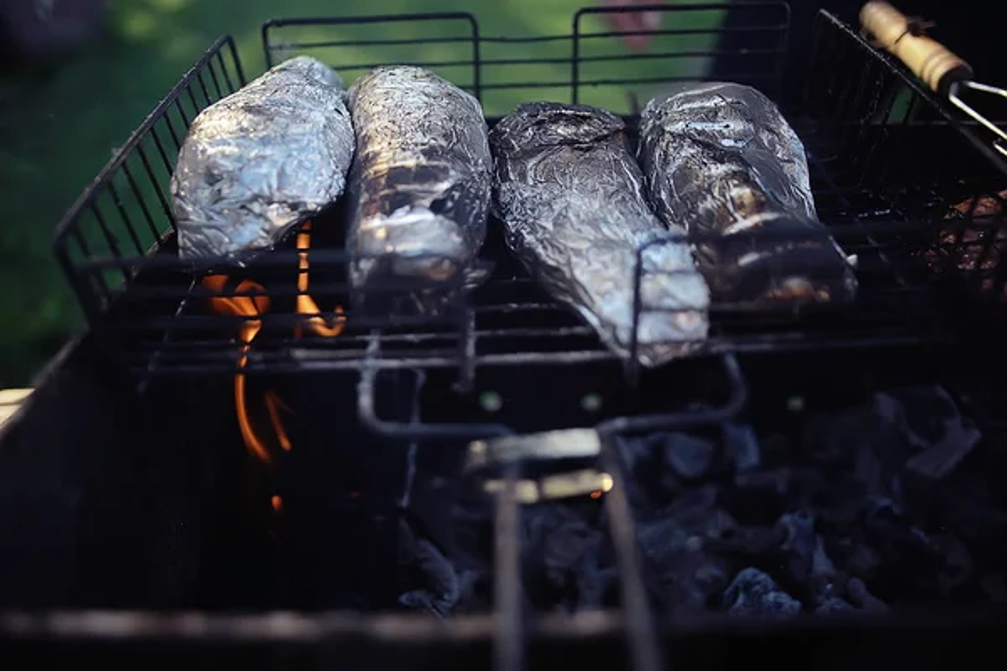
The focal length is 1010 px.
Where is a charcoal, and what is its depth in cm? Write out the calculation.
Position in the image: (427, 576)
Edges: (401, 522), (445, 614)
Span in pixels = √((445 - 401)² + (614 - 522)²) = 102 px
Actual span ≈ 5.4 cm
Distance from the camera = focal length × actual span / span in pixels = 1010 × 5.4 / 102 = 53.5 cm
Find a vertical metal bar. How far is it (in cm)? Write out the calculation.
Position in the image: (636, 317)
Edges: (631, 384), (643, 244)
Span in pixels = √((643 - 631)² + (384 - 244)²) = 141 px
Actual span ≈ 6.6 cm
Distance from the camera = focal length × actual span / span in pixels = 1010 × 6.6 / 141 = 47.3 cm
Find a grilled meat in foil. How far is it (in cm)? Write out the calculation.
Position in the image: (594, 230)
Edges: (517, 109), (678, 354)
Span in pixels = √((678 - 517)² + (354 - 109)²) = 293 px
Actual span ≈ 15.5 cm
Distance from the camera = focal length × actual span / span in pixels = 1010 × 15.5 / 293 = 53.4 cm
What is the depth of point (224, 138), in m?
0.538
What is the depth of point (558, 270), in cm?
51.3
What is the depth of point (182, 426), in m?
0.538
